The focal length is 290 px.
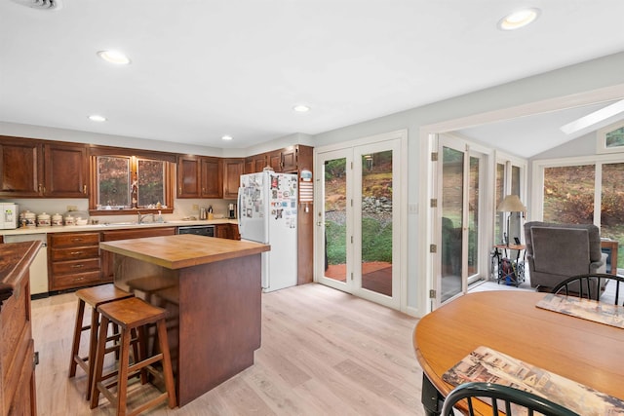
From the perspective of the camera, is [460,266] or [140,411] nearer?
[140,411]

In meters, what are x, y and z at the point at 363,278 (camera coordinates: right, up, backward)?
(0.68, -0.94, -3.85)

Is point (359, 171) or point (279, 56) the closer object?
point (279, 56)

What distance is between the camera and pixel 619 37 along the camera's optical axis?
1792 mm

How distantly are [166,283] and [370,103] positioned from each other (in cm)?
250

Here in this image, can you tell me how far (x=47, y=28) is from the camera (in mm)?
1696

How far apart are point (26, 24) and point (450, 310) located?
2797 mm

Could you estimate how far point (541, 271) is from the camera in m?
3.76

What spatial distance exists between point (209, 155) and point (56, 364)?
12.8 feet

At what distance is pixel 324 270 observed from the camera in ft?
14.6

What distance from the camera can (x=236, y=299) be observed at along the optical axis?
2113 mm

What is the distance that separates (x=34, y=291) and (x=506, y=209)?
21.7 feet

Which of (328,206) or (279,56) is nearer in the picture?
(279,56)

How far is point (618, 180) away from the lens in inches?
206

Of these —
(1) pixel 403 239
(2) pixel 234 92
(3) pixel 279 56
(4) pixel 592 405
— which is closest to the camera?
(4) pixel 592 405

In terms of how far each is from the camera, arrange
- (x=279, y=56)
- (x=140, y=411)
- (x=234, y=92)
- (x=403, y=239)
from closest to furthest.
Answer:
1. (x=140, y=411)
2. (x=279, y=56)
3. (x=234, y=92)
4. (x=403, y=239)

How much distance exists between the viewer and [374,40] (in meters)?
1.83

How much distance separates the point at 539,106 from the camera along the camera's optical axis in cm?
229

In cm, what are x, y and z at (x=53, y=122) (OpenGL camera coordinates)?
(-333, 110, -371)

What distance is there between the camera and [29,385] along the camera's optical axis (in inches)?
47.9

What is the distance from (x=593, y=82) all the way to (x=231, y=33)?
2.53m

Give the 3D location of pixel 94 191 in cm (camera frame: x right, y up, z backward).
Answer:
(-336, 26, -444)

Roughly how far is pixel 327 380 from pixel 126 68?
2.78 m
